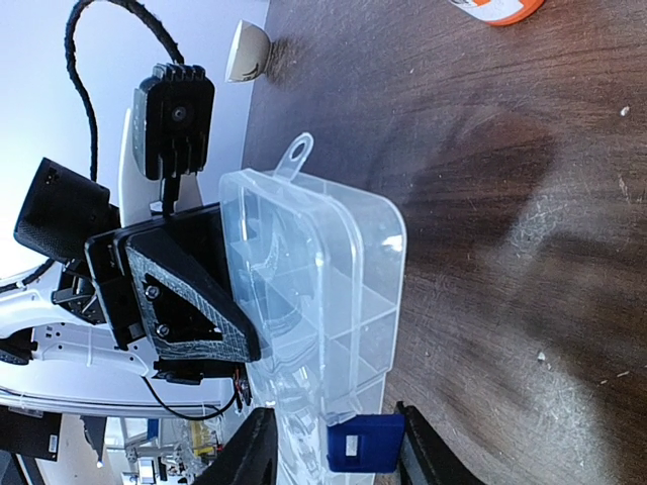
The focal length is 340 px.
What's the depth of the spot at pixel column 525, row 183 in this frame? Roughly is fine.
Approximately 12 cm.
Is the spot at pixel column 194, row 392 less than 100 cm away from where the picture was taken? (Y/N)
Y
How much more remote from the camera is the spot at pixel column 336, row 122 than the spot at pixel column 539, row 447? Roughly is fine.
I'd say 18 cm.
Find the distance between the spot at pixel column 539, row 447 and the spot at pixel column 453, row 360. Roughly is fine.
They're about 6 cm apart.
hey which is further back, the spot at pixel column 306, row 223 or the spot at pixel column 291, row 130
It would be the spot at pixel column 291, row 130.
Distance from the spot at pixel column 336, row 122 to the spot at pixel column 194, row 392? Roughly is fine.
It comes to 73 cm.
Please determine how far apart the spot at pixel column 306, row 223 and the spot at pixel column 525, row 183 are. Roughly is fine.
roughly 10 cm
